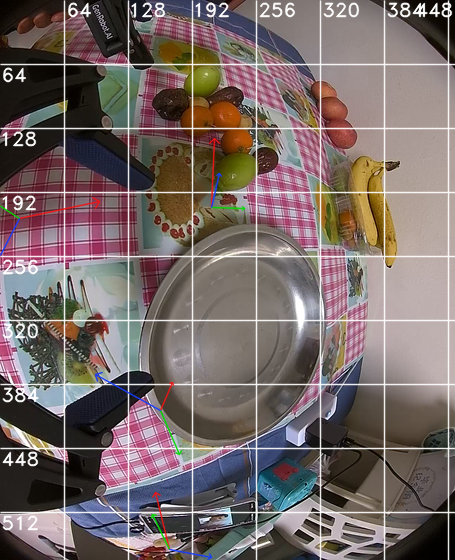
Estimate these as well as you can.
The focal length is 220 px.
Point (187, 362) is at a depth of 0.20 m.
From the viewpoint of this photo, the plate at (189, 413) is 0.19 m away.
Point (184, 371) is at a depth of 0.19 m.
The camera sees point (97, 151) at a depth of 0.06 m.
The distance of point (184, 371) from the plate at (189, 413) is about 0.05 m.
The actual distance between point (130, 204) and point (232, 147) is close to 0.13 m.
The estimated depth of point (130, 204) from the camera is 0.17 m.
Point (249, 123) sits 0.22 m from the camera.
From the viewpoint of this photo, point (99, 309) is 0.15 m away.
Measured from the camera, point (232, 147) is 0.20 m away.
